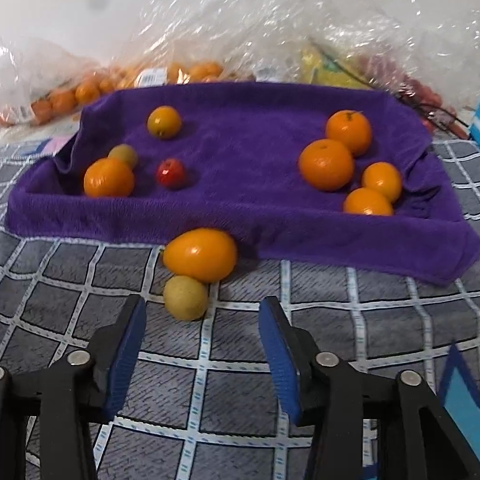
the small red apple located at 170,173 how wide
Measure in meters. I'd estimate 0.024 m.
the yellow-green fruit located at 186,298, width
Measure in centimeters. 2.3 cm
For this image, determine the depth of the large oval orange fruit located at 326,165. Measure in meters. It's 0.193 m away.
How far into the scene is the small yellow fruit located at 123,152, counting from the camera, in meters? Close to 0.241 m.
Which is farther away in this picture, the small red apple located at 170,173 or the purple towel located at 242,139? The purple towel, by depth.
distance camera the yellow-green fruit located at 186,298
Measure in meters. It's 0.150 m away.
